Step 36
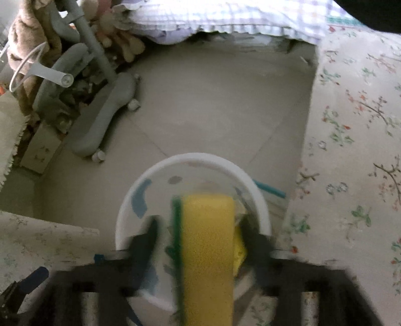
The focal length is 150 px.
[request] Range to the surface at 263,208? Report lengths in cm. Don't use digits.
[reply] fifteen centimetres
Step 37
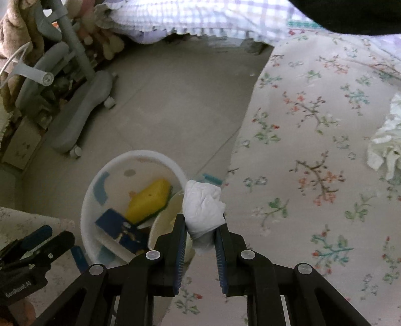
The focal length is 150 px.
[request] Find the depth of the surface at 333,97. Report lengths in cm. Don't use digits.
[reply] fifteen centimetres
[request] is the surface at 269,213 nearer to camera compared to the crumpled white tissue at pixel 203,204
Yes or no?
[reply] no
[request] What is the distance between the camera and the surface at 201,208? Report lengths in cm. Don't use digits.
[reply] eleven centimetres
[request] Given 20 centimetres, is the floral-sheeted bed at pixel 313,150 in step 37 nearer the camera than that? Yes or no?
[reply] yes
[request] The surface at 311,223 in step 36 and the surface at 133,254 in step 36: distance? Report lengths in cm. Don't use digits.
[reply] thirteen centimetres
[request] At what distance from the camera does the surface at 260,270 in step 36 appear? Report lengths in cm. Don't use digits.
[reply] six centimetres
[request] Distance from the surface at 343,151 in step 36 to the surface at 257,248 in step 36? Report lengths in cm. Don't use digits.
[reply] thirteen centimetres
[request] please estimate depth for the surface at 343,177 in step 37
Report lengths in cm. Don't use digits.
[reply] twelve centimetres
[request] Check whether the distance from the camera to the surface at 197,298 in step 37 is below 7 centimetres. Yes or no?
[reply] no
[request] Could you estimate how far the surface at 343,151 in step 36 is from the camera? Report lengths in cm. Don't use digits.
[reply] eleven centimetres
